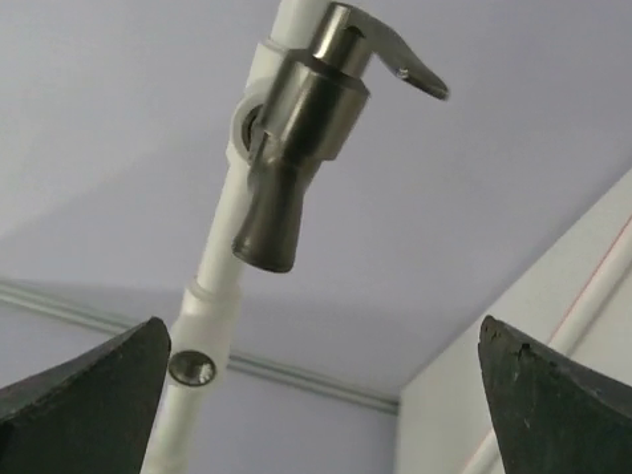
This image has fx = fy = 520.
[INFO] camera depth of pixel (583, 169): 59.0cm
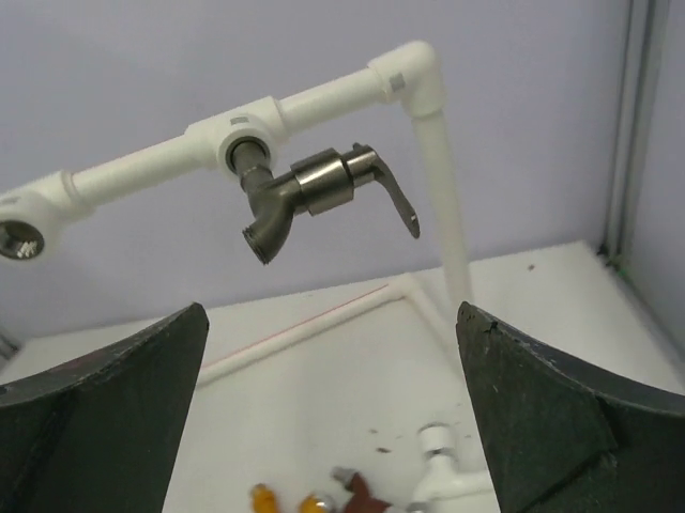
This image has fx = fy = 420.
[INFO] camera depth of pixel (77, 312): 83.5cm
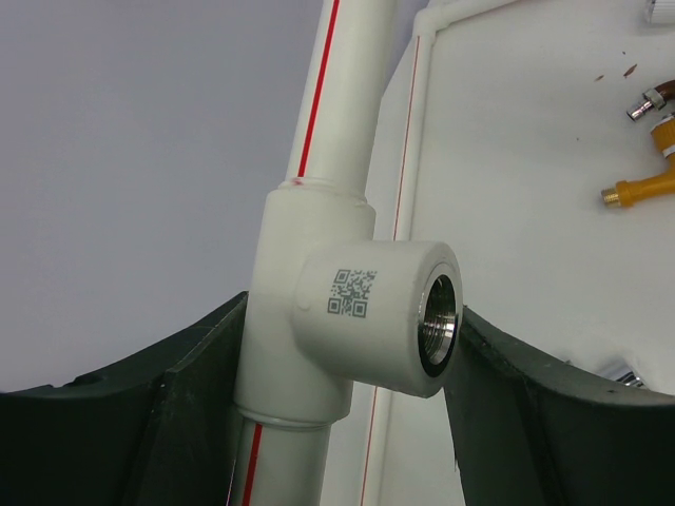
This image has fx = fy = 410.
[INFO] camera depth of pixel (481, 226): 48.6cm
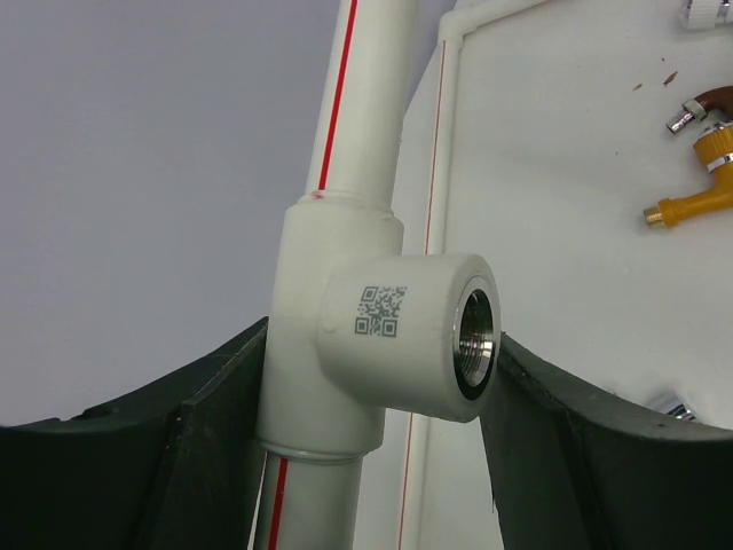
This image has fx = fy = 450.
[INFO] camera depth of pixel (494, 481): 11.8cm
